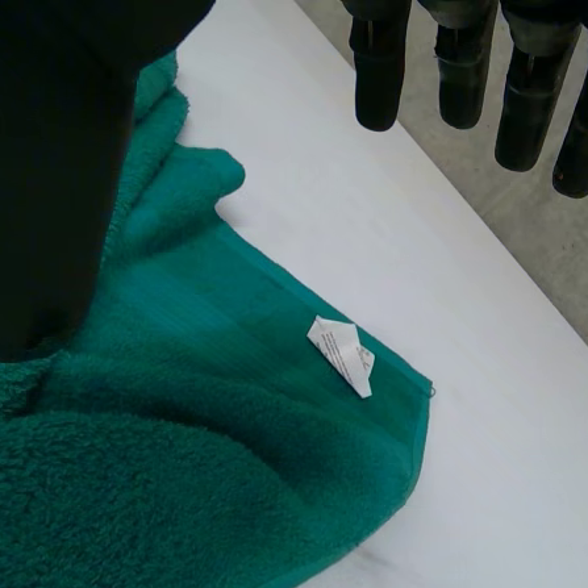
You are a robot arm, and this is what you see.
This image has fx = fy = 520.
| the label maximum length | 4.8 cm |
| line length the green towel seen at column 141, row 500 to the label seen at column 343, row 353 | 16.7 cm |
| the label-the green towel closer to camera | the green towel |
